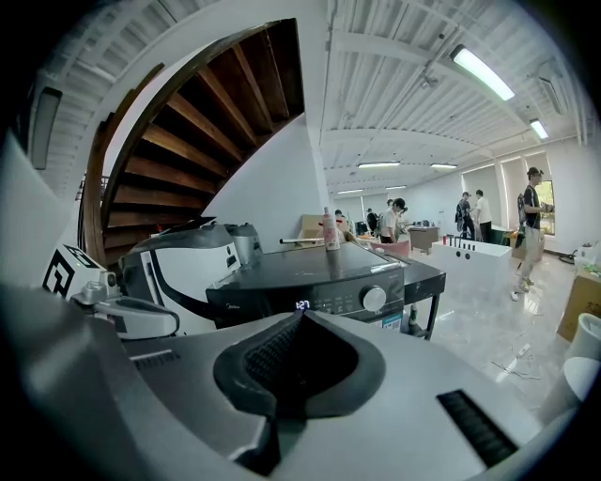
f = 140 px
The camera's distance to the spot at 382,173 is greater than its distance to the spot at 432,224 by 0.64 meters.
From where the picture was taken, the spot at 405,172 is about 3.89 meters away.
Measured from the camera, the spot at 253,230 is 1.49 meters away.
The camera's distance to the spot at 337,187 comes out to 4.55 meters.
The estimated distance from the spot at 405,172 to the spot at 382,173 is 0.81 meters.
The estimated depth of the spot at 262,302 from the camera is 0.35 meters.
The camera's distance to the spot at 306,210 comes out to 1.79 meters.
